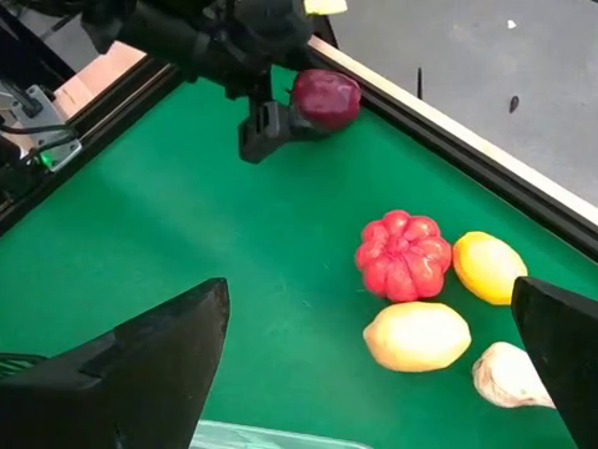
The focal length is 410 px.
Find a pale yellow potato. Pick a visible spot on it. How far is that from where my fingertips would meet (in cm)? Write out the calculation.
Where the fingertips would meet: pixel (377, 296), depth ≈ 10.9 cm
Pale yellow potato: pixel (417, 337), depth ≈ 30.5 cm
Forward = object depth - fingertip depth = 30.5 - 10.9 = 19.6 cm
Right of the fingertips ≈ 4.9 cm
Down from the fingertips ≈ 6.4 cm
Total distance = √(forward² + right² + down²) = √(19.6² + 4.9² + 6.4²) = 21.2 cm
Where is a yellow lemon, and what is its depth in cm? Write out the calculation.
Position in the image: (490, 268)
Edge pixels: (471, 292), (501, 241)
Apparent size = √((501 - 471)² + (292 - 241)²) = 59 px
True size ≈ 4.8 cm
Distance from the camera = focal length · true size / apparent size = 410 · 4.8 / 59 = 33.4 cm
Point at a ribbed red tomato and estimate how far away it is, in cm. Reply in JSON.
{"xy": [404, 257], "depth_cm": 32.9}
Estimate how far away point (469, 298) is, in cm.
35.7
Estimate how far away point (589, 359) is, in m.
0.080
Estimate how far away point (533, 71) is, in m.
1.465
